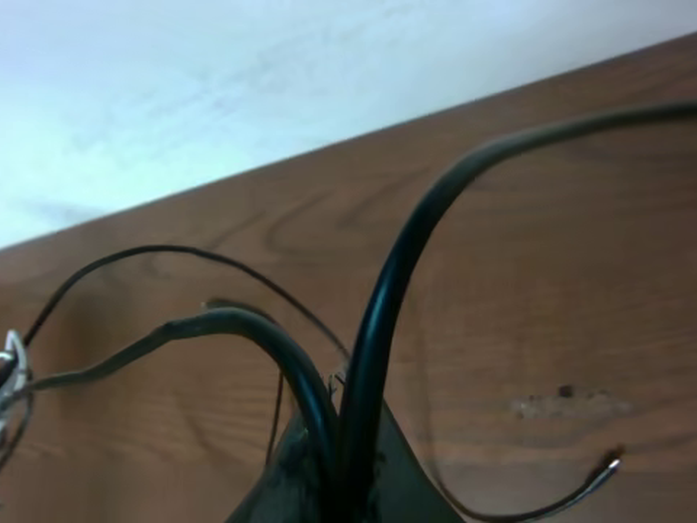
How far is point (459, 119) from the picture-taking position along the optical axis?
49.7 centimetres

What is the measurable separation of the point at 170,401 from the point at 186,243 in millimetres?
204

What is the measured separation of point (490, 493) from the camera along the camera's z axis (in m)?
0.373

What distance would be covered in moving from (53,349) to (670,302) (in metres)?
0.759

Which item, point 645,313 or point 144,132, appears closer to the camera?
point 645,313

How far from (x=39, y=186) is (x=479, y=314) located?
61.1 centimetres

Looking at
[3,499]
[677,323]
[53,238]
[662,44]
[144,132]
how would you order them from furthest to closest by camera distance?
[53,238] → [3,499] → [144,132] → [662,44] → [677,323]

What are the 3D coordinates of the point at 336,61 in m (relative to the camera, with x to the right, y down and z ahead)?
(-0.012, -0.189, 0.444)

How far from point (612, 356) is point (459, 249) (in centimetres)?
15.3

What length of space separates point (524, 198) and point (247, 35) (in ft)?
0.952

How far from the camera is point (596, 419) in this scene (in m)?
0.358

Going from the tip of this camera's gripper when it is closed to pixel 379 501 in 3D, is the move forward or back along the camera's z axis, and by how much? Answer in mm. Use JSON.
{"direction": "back", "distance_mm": 33}

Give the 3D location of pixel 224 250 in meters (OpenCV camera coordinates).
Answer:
(-0.156, -0.014, 0.588)

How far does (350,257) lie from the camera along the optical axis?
1.643ft

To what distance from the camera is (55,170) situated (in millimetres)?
607

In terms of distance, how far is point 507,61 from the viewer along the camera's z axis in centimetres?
44.9

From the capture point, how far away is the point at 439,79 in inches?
18.49

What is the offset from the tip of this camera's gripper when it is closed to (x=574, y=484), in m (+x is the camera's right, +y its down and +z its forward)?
(0.170, 0.130, 0.256)

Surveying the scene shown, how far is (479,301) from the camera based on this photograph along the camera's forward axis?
1.396 ft

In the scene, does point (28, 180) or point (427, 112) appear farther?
point (28, 180)

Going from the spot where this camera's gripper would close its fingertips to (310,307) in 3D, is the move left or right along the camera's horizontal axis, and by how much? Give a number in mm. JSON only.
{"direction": "left", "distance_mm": 38}

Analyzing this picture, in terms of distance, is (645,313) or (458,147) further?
(458,147)

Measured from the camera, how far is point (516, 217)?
0.436 m

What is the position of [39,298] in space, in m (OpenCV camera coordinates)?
(-0.497, 0.060, 0.736)

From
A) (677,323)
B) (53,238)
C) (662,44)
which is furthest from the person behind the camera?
(53,238)

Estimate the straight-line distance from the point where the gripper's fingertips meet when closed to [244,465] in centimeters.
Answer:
43.2

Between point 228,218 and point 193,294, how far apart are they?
0.105 metres
